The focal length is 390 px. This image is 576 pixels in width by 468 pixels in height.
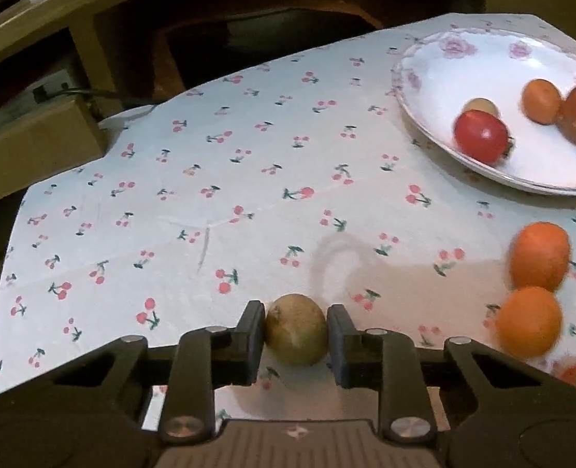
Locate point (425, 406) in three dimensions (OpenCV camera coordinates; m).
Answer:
(0.027, 0.034, 0.067)

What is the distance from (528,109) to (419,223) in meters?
0.120

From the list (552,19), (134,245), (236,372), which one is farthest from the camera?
(552,19)

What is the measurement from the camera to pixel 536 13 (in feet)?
1.086

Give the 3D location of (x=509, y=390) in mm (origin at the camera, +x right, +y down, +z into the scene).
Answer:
(44, 32, 64)

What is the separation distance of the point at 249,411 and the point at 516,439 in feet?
0.396

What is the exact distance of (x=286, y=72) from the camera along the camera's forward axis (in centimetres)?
29.8

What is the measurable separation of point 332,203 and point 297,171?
34mm

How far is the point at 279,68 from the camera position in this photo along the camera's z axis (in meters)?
0.303

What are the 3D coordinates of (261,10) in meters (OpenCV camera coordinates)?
(-0.026, -0.210, 0.320)

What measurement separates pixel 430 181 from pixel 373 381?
0.447ft

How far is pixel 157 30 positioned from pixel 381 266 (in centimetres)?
29.5

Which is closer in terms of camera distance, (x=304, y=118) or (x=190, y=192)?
(x=190, y=192)

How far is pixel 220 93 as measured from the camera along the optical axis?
11.65 inches

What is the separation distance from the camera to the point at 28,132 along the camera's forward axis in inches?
9.51

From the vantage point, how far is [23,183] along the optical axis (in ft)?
0.885

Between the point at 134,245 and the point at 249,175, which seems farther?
the point at 249,175

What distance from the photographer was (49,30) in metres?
0.231

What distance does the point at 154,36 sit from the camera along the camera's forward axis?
0.309m

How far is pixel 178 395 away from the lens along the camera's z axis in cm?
7.2

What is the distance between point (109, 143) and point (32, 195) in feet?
0.257

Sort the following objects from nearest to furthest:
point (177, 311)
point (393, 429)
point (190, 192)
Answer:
point (393, 429), point (177, 311), point (190, 192)

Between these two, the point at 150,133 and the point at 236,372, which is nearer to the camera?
the point at 236,372
